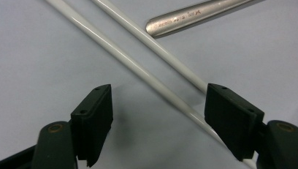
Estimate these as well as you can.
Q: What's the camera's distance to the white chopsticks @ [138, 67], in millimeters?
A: 112 mm
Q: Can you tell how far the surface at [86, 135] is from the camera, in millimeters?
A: 66 mm
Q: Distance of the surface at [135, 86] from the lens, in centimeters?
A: 11.3 cm
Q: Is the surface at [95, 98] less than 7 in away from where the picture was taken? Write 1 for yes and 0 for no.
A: 1
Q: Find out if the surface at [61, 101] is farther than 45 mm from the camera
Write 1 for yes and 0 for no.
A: 1
